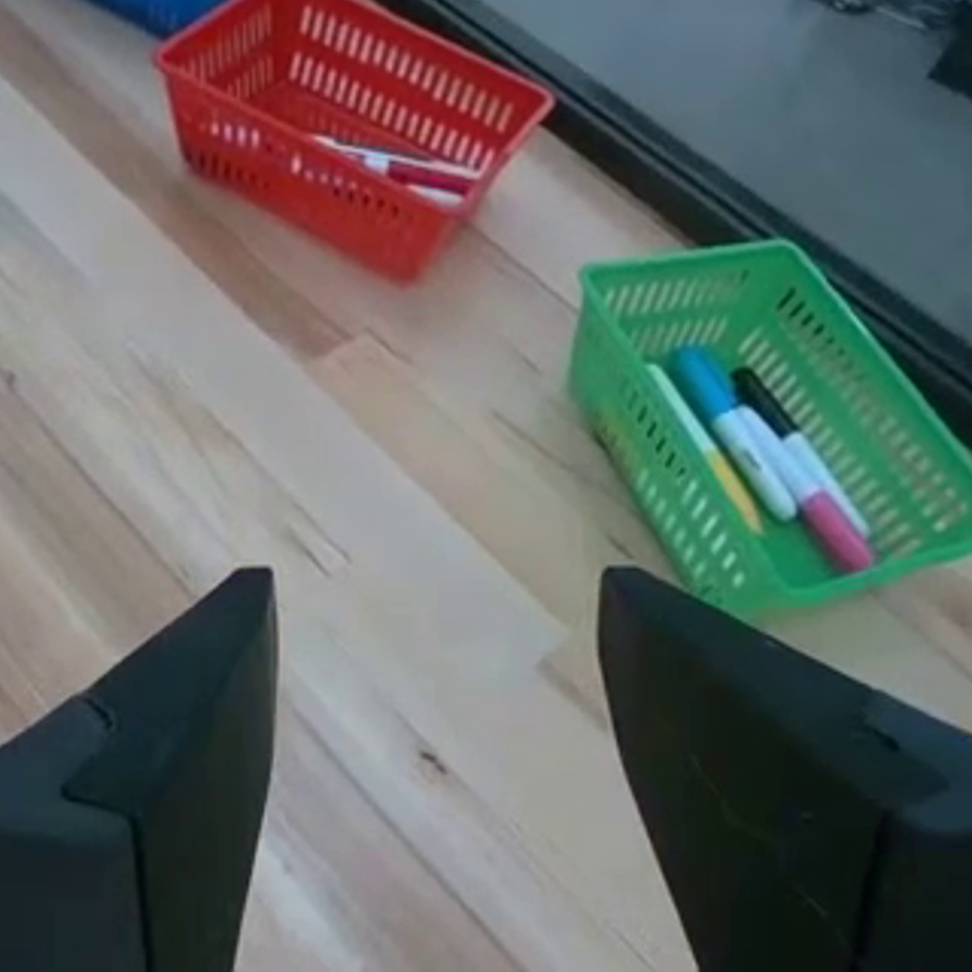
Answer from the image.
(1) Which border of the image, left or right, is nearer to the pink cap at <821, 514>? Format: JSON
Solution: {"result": "right"}
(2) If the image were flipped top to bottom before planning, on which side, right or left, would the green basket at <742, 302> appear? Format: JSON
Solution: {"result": "right"}
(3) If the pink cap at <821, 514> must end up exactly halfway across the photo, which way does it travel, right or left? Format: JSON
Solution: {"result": "left"}
